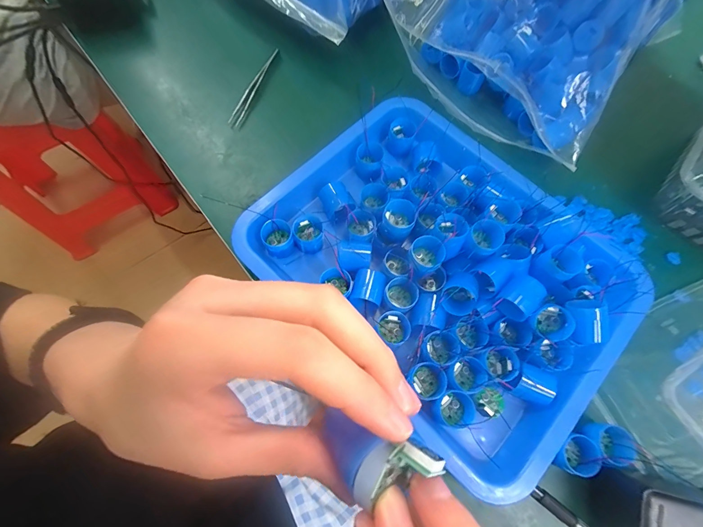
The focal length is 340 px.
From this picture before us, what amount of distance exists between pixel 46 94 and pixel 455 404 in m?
0.83

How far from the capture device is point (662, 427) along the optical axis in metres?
0.29

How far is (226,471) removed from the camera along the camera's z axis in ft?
0.39

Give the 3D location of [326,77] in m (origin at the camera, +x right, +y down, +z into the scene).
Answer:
(-0.032, -0.245, 0.442)

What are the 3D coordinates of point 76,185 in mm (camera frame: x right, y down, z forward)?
(-912, -258, 1120)

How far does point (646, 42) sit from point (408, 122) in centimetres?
36.6

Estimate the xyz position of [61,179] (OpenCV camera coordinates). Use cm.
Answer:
(-95.0, -27.5, 110.5)

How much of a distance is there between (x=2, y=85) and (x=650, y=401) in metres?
1.03

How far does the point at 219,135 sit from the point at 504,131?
1.147ft

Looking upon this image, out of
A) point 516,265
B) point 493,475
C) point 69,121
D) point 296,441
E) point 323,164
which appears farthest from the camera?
point 69,121

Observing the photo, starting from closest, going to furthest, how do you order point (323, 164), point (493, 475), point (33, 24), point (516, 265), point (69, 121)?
point (493, 475) < point (516, 265) < point (323, 164) < point (33, 24) < point (69, 121)

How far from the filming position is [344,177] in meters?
0.37

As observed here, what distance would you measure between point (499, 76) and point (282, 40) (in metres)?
0.27

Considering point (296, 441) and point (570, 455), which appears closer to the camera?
point (296, 441)

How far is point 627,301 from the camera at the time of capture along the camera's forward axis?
308 mm

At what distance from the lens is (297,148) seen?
420 millimetres

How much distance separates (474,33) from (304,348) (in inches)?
18.06

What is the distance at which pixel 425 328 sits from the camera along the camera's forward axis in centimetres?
29.5

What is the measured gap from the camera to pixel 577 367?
0.29m

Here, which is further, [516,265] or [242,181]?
[242,181]

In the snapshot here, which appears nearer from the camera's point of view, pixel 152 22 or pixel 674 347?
pixel 674 347

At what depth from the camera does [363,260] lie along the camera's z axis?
32.0 cm

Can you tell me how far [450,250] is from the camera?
0.31 m
